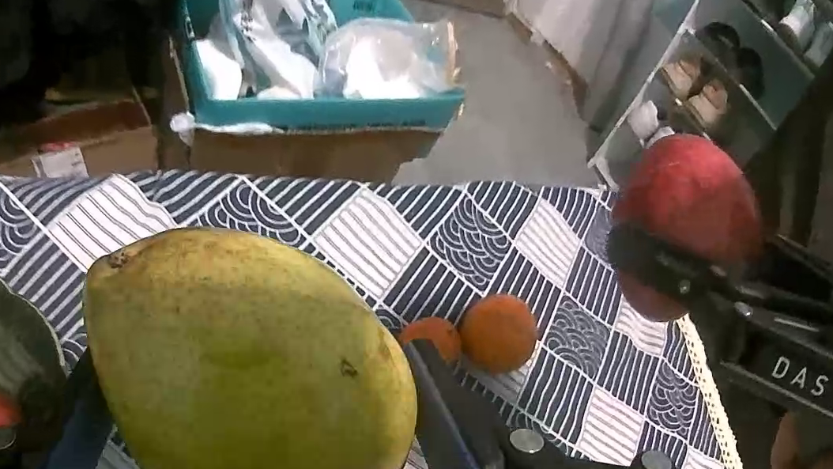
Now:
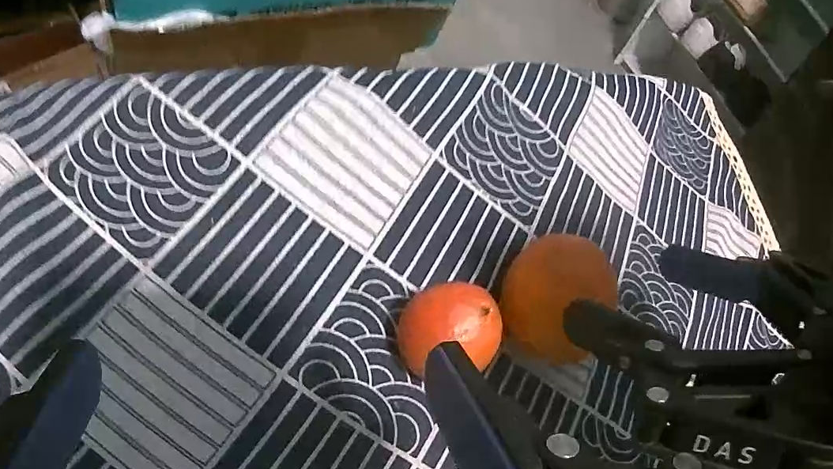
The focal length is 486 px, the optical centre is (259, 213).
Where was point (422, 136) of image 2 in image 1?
[416, 230]
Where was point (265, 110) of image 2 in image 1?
[322, 207]
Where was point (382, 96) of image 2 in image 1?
[394, 203]
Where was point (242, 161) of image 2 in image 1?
[307, 238]
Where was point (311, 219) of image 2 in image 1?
[346, 277]
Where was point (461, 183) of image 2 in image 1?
[440, 262]
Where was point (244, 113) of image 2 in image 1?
[309, 208]
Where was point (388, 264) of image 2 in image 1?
[391, 307]
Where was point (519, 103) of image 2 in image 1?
[483, 210]
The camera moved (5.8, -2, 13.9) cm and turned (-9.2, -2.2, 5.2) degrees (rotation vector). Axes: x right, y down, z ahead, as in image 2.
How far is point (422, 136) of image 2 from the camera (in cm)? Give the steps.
Same point in image 1: (416, 230)
Lens distortion: small
With the camera's turn undone = (416, 230) rotated by (9.2, 2.2, -5.2) degrees = (436, 136)
Parallax in x = 436 - 422 = 14 px
Pixels from centre = 436 - 259 = 177 px
Depth = (focal length × move right - pixels from centre × move ahead) / parallax = (486 × 5.8 - 177 × 13.9) / 14 = (2818.8 - 2460.3) / 14 = 358.5 / 14 = 25.6 cm
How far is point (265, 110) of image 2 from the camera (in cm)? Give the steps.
Same point in image 1: (322, 207)
Lens distortion: small
With the camera's turn undone = (322, 207) rotated by (9.2, 2.2, -5.2) degrees = (338, 121)
Parallax in x = 338 - 265 = 73 px
Pixels from centre = 338 - 259 = 79 px
Depth = (focal length × move right - pixels from centre × move ahead) / parallax = (486 × 5.8 - 79 × 13.9) / 73 = (2818.8 - 1098.1) / 73 = 1720.7 / 73 = 23.6 cm
